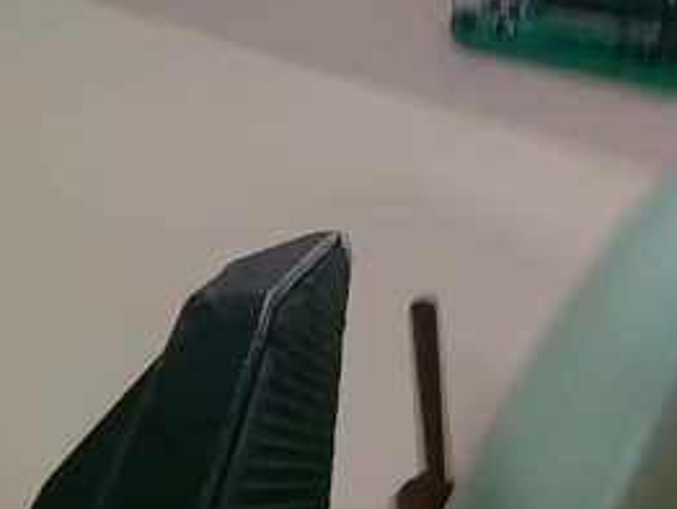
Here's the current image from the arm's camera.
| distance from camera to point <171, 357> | 7.4 centimeters |
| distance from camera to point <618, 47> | 56.7 centimeters |
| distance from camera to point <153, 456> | 6.8 centimeters |
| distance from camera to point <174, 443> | 6.8 centimeters |
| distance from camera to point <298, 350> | 8.0 centimeters |
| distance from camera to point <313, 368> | 8.4 centimeters |
